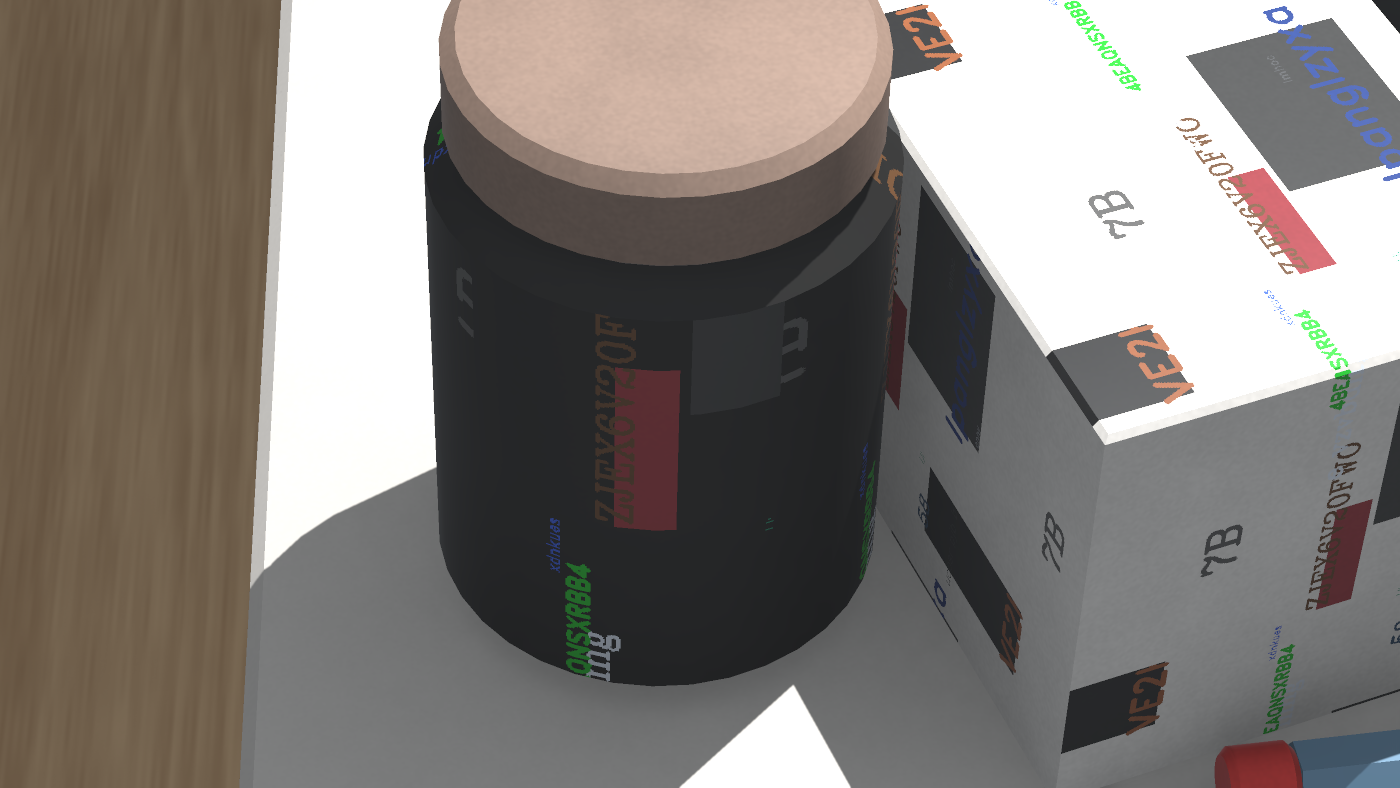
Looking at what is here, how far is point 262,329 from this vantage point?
5.361ft

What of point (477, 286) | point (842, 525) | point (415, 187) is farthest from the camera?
point (415, 187)

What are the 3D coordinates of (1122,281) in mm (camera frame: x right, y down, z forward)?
(52, -14, 466)

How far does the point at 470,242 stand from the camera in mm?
461

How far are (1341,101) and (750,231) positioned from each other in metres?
0.090

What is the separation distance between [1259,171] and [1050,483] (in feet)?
0.166

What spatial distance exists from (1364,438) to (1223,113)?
4.9 cm

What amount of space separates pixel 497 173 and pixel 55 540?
1.124 meters

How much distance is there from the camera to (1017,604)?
0.489 metres

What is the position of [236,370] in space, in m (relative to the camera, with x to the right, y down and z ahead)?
(-0.199, -0.010, 1.616)

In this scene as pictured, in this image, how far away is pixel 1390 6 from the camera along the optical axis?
57.5cm

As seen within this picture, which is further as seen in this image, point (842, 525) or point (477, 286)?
point (842, 525)

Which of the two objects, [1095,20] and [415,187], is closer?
[1095,20]

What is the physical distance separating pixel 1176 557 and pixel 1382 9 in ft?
0.461

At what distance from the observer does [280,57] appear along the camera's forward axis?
602mm

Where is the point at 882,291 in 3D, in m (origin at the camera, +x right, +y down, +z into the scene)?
(0.023, -0.013, 0.475)

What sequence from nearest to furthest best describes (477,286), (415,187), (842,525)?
(477,286) < (842,525) < (415,187)

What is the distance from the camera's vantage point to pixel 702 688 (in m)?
0.509

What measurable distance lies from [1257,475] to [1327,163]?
4.5 centimetres

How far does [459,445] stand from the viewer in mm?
490

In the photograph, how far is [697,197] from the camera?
17.41 inches

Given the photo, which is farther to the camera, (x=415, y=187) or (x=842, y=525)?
(x=415, y=187)

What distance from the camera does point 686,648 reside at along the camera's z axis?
0.497m
